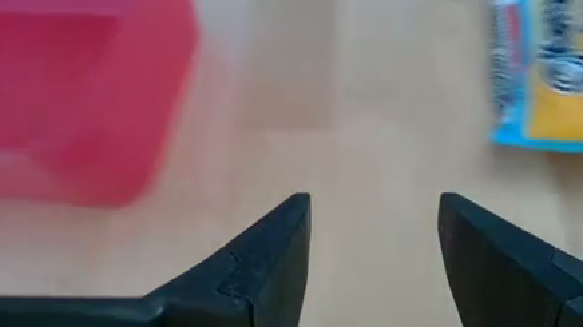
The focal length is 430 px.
Sweeping sideways from the photo's centre, which direction gets you to the edge without ever passing the red bin at 51,31, right or left?

right

Would turning the camera left swing it away from or toward the red bin at 51,31?

toward

